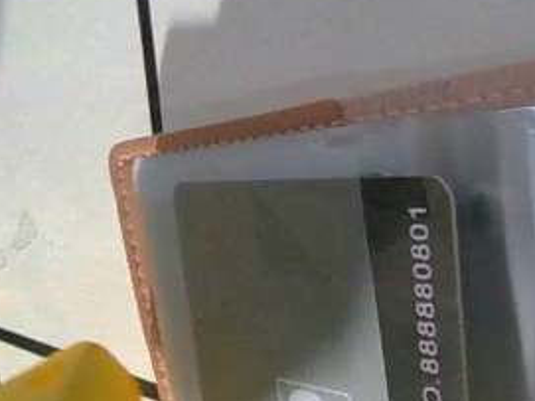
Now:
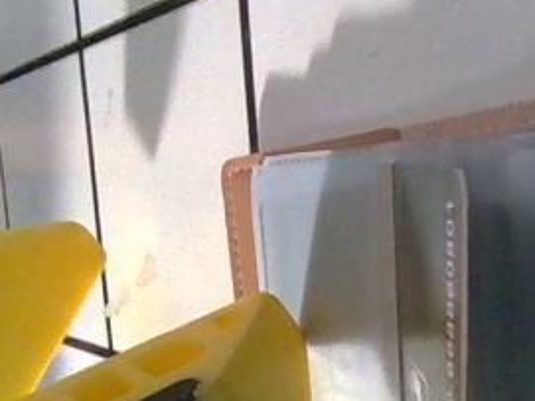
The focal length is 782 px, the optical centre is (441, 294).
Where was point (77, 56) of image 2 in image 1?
out of view
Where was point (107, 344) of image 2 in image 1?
out of view
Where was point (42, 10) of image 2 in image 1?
out of view
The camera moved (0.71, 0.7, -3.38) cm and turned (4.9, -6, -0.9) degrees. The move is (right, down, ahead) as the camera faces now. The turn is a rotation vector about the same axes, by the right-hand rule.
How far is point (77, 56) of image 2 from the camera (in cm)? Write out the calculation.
Same point in image 1: out of view, so can't triangulate
Depth by eye ≈ 24.7 cm
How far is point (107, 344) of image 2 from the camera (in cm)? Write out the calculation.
Same point in image 1: out of view, so can't triangulate
Depth by eye ≈ 26.1 cm
